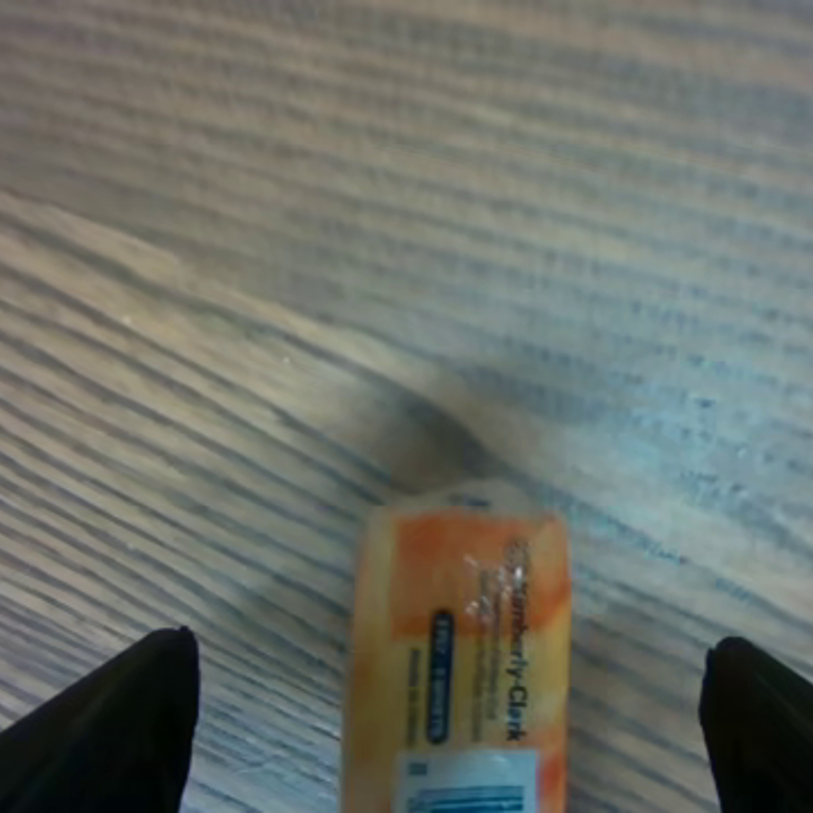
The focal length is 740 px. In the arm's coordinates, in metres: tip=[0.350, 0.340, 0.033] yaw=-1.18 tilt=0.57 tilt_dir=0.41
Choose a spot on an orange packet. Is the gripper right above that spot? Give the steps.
Orange packet: at (455, 719)
Spot straight below the gripper: (455, 671)
Error right in the picture ≈ 0.000 m
Error up in the picture ≈ -0.002 m
Picture right, in the arm's axes = (cos(yaw), sin(yaw)) = (cos(-1.18), sin(-1.18)) = (0.381, -0.925)
Picture up, in the arm's axes = (-sin(yaw), cos(yaw)) = (0.925, 0.381)
Move = error right · picture right + error up · picture up = 0.000 · (0.381, -0.925) + (-0.002) · (0.925, 0.381) = (-0.002, -0.001) m
New position = tip + move = (0.350, 0.340) + (-0.002, -0.001) = (0.348, 0.339) m
Length of the move = √((-0.002)² + (-0.001)²) = 0.002 m
Lined up (within 0.02 m)? 0.002 < 0.02, so yes
